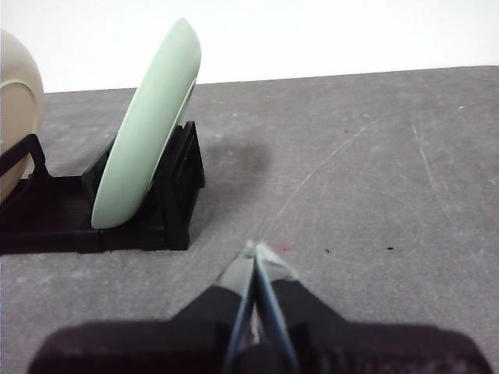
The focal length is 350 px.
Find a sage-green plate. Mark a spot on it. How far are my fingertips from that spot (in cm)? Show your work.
Where the fingertips would meet: at (255, 253), depth ≈ 13.4 cm
Sage-green plate: at (160, 99), depth ≈ 23.3 cm
Ahead = object depth − fingertip depth = 23.3 − 13.4 = 9.9 cm
Right of the fingertips ≈ -6.3 cm
Down from the fingertips ≈ -8.3 cm
Straight-line distance = √(ahead² + right² + down²) = √(9.9² + (-6.3)² + (-8.3)²) = 14.4 cm
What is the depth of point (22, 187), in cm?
38.2
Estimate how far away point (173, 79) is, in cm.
24.1
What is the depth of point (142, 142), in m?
0.23
